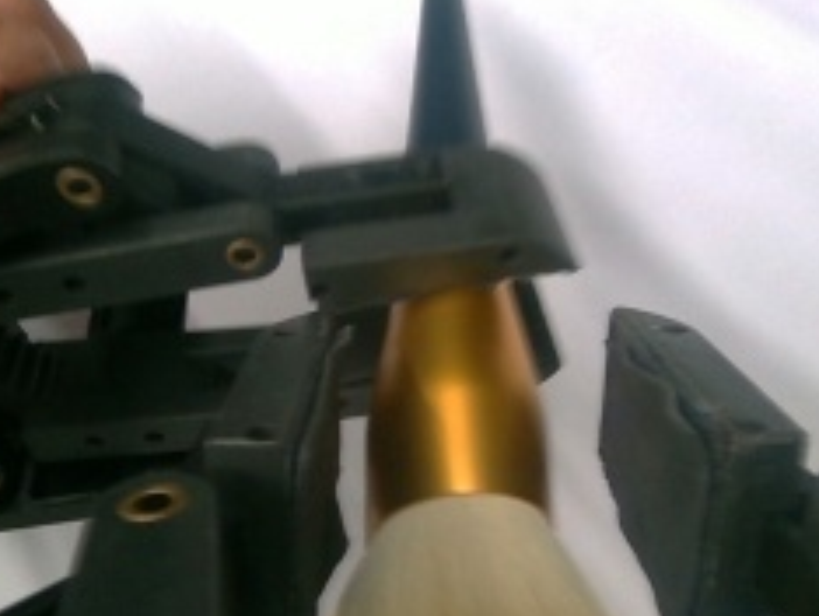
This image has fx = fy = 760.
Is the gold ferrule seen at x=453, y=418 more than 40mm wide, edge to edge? No
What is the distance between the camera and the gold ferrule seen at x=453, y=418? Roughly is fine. I'd say 3in.
